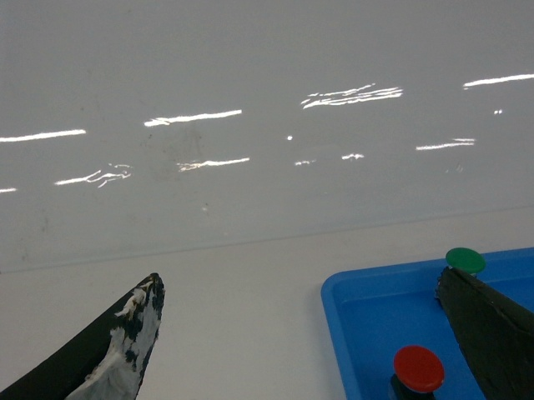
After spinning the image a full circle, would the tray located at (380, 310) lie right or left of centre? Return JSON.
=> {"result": "right"}
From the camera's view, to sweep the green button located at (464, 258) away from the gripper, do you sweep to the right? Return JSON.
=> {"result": "yes"}
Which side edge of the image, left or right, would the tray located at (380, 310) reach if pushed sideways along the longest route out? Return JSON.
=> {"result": "left"}
